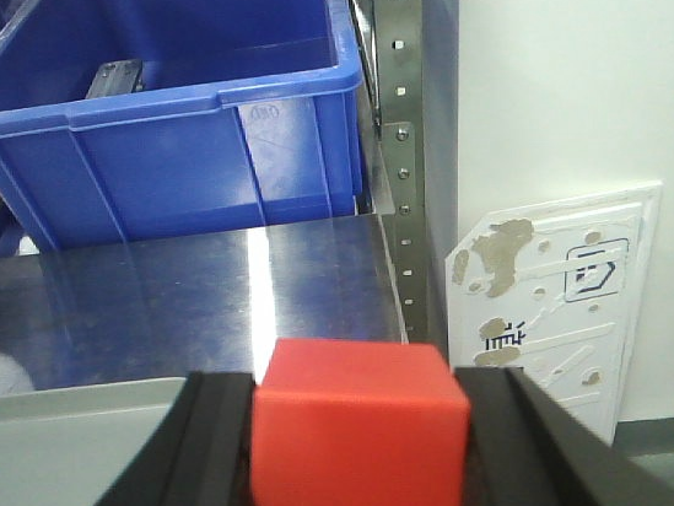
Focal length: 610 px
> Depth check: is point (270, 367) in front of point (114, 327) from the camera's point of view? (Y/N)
Y
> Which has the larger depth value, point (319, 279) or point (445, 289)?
Point (445, 289)
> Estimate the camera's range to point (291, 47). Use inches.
Approximately 35.0in
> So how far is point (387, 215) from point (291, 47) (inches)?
Approximately 16.7in
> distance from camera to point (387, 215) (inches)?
Approximately 22.8in
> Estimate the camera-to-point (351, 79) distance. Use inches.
Approximately 18.7in
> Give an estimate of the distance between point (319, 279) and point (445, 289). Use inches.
Approximately 18.0in
